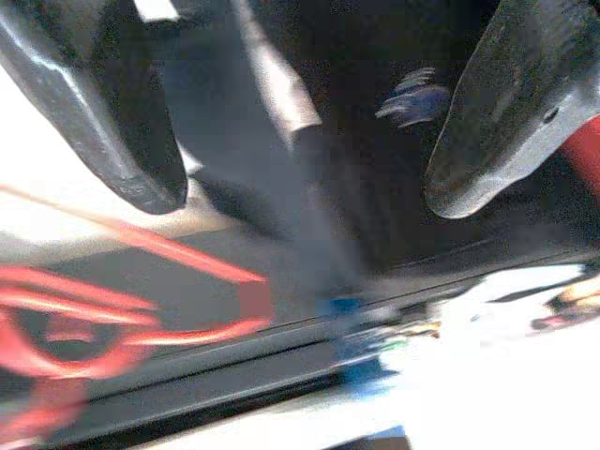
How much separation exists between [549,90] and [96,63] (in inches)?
2.82

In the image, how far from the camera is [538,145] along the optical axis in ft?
0.213

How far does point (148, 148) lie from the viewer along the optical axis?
0.076 meters

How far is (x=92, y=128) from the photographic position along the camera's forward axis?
2.41 inches

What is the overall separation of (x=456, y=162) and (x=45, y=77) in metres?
0.081

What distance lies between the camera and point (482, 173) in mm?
76

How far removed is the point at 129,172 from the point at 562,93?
76 millimetres

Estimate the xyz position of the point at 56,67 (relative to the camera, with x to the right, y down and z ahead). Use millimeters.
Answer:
(-36, -24, 54)

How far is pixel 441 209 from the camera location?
0.317 ft

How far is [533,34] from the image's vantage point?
0.061 meters

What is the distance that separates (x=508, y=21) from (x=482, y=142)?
0.85 inches

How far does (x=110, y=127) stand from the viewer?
0.062 meters

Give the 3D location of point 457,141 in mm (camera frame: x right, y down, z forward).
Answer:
(36, -20, 84)

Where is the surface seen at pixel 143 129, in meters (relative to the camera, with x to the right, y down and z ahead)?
(-0.031, -0.020, 0.073)

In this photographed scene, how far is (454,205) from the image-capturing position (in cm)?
9.1

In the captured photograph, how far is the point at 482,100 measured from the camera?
7.3cm
